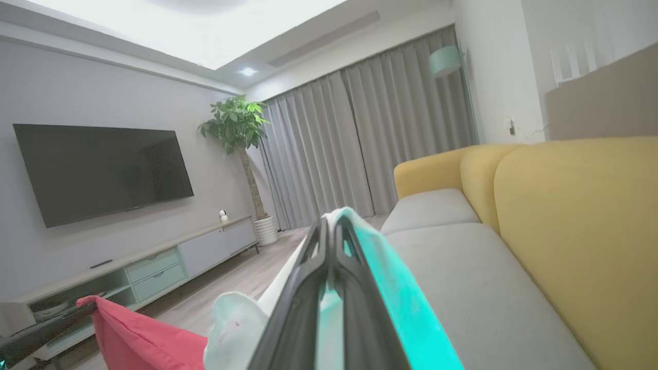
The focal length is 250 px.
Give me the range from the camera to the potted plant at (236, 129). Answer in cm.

About 319.5 cm

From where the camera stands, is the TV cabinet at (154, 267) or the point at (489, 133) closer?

The TV cabinet at (154, 267)

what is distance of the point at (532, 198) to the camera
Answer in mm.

About 735 mm

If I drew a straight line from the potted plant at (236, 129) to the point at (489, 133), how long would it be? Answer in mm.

About 2832 mm

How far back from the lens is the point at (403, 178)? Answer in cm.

About 263.2 cm

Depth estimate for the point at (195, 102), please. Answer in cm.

About 307.8 cm

